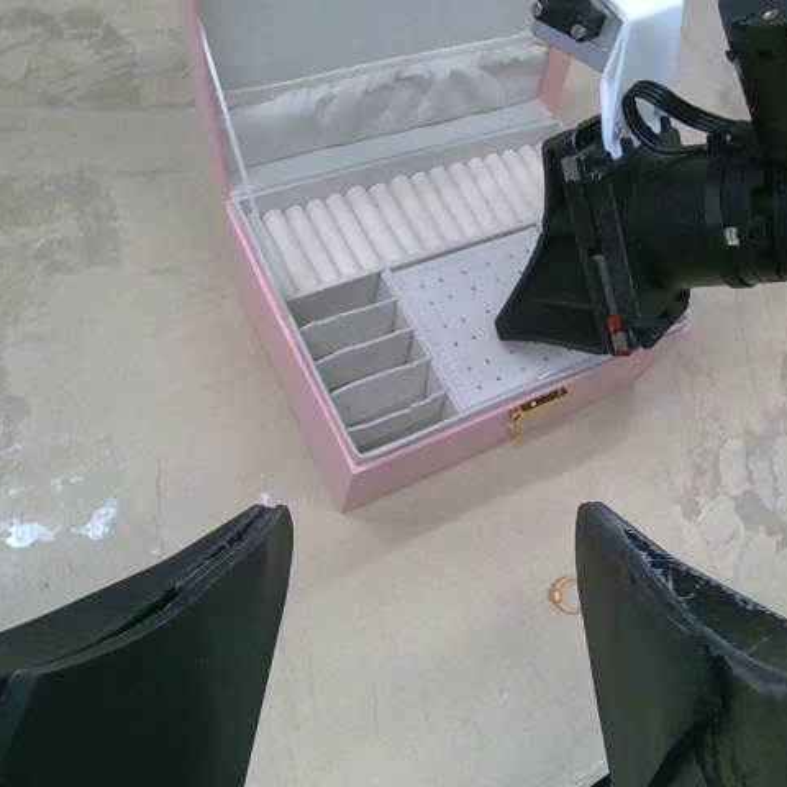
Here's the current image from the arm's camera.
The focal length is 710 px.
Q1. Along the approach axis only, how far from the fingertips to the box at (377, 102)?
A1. 32.0 centimeters.

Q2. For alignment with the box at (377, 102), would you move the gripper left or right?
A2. left

